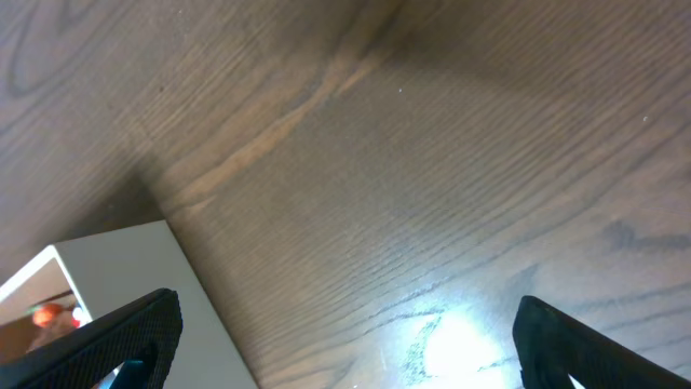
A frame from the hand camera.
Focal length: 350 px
The spot at pixel (458,44): less than 50 centimeters from camera? yes
Quick one: depth of the spot at pixel (171,300)? (Unit: cm) No need to be exact. 9
Distance of the spot at pixel (270,241) from camera < 19 centimeters? no
In three-dimensional space, how far apart are the spot at pixel (458,44) and the spot at pixel (171,300)? (Unit: cm) No need to be exact. 24
I want to know how far the spot at pixel (99,251) is from the camera. (Unit: cm) No need to be exact. 26
If I'm looking through this camera, how far away is the spot at pixel (537,216)? (Unit: cm) No need to be exact. 24
